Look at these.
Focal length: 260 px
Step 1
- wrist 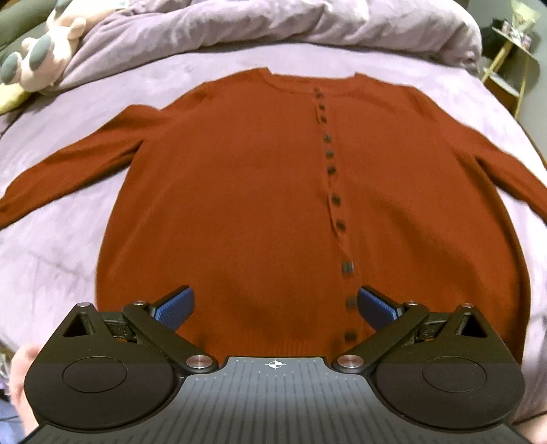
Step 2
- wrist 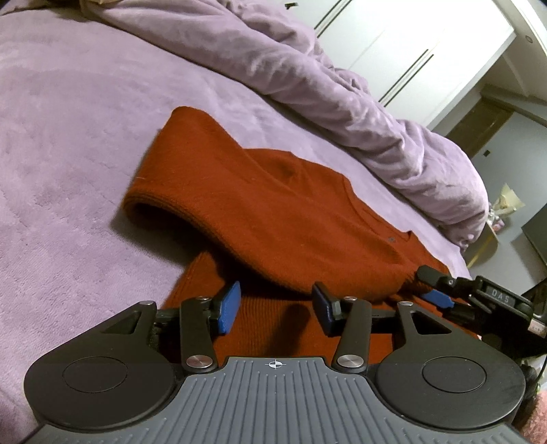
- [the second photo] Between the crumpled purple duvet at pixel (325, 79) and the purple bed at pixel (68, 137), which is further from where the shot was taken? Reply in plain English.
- Comparing how far the purple bed at pixel (68, 137) and the crumpled purple duvet at pixel (325, 79) are from the camera, the farther is the crumpled purple duvet.
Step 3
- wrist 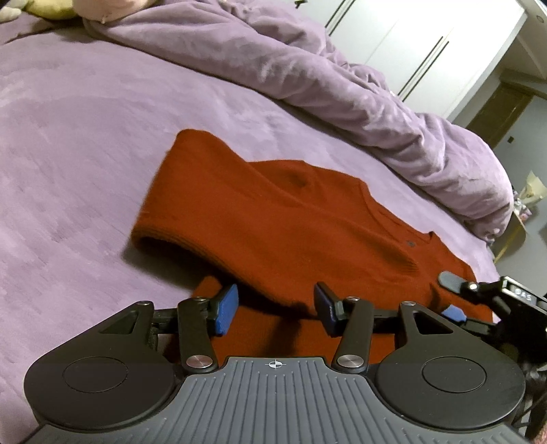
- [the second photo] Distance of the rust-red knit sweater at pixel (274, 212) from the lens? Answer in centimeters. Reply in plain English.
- The distance from the camera to the rust-red knit sweater at pixel (274, 212) is 19.8 centimetres.
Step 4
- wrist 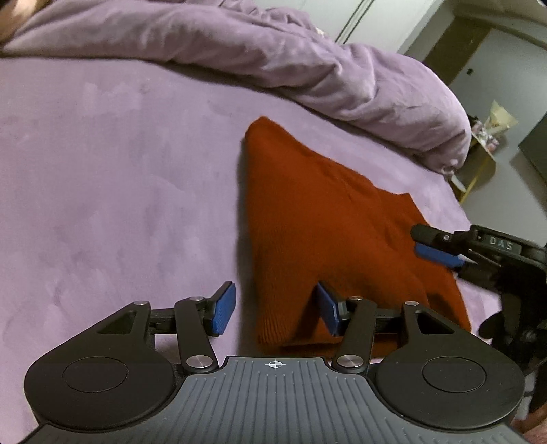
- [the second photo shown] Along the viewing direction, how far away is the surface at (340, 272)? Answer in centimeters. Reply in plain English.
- The z-distance from the camera to the surface at (340, 272) is 18.0 centimetres.
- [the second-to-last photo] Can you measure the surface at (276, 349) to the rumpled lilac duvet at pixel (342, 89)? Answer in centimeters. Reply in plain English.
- Straight-line distance, the surface at (276, 349) to the rumpled lilac duvet at pixel (342, 89): 51.3 centimetres.
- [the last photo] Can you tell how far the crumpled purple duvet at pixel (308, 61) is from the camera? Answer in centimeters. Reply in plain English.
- From where the picture was taken, the crumpled purple duvet at pixel (308, 61) is about 43.0 centimetres away.
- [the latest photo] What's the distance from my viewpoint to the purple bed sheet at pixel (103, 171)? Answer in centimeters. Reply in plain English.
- The distance from the camera to the purple bed sheet at pixel (103, 171) is 20.6 centimetres.
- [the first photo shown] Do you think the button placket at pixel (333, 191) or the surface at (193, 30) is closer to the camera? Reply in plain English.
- Of the button placket at pixel (333, 191) and the surface at (193, 30), the lower depth value goes to the button placket at pixel (333, 191).
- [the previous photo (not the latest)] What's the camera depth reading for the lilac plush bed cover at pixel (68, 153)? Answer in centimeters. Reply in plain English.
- From where the picture was taken, the lilac plush bed cover at pixel (68, 153) is about 17.0 centimetres away.
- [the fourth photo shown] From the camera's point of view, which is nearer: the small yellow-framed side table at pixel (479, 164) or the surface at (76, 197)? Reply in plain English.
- Of the small yellow-framed side table at pixel (479, 164) and the surface at (76, 197), the lower depth value goes to the surface at (76, 197).
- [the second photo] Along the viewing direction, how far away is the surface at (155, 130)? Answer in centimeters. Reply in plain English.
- The estimated depth of the surface at (155, 130) from the camera is 21.9 centimetres.
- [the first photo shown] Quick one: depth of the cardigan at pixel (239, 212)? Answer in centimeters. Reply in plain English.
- The distance between the lens and the cardigan at pixel (239, 212) is 24.6 centimetres.
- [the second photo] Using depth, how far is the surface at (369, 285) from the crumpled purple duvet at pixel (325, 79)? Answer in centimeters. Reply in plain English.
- The surface at (369, 285) and the crumpled purple duvet at pixel (325, 79) sit about 48.5 centimetres from each other.
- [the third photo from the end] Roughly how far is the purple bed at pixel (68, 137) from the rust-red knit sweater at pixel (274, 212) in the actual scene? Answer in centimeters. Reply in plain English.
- The vector from the purple bed at pixel (68, 137) to the rust-red knit sweater at pixel (274, 212) has a length of 18.2 centimetres.
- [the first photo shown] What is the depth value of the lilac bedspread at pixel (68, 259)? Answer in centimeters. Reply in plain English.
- From the lens, the lilac bedspread at pixel (68, 259) is about 23.0 centimetres away.
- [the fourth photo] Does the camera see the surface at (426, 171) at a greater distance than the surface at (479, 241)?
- Yes.
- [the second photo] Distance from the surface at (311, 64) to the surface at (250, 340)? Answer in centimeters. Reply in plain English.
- The vector from the surface at (250, 340) to the surface at (311, 64) has a length of 57.3 centimetres.
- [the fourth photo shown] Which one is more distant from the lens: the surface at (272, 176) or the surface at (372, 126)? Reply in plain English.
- Of the surface at (272, 176) and the surface at (372, 126), the more distant from the viewpoint is the surface at (372, 126).
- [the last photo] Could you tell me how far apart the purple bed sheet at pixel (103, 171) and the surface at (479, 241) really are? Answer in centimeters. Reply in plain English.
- The Euclidean distance from the purple bed sheet at pixel (103, 171) to the surface at (479, 241) measures 34.5 centimetres.
